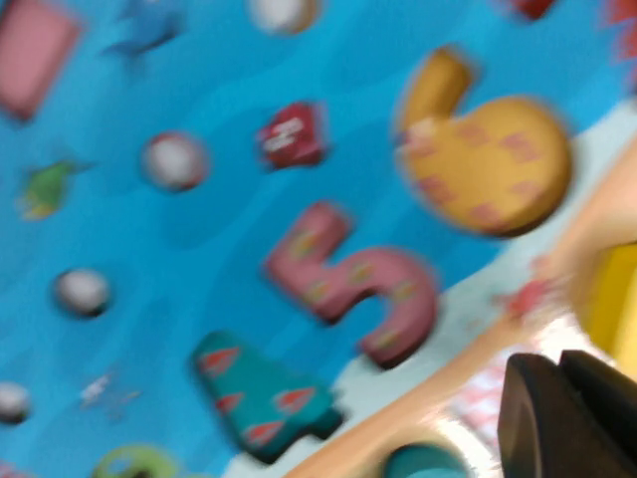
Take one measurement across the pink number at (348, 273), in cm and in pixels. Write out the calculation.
Real span ≈ 3.7 cm
Endpoints: (292, 228), (426, 336)
Span in the image = √((426 − 292)² + (336 − 228)²) = 172 px
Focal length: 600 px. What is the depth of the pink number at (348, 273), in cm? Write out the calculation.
Depth = focal length × real span ÷ span in the image = 600 × 3.7 ÷ 172 = 12.9 cm
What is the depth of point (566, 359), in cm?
10.9
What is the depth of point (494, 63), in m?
0.110
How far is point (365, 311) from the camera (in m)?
0.127
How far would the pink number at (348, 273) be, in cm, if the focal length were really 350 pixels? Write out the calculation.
Depth = focal length × real span ÷ span in the image = 350 × 3.7 ÷ 172 = 7.5 cm
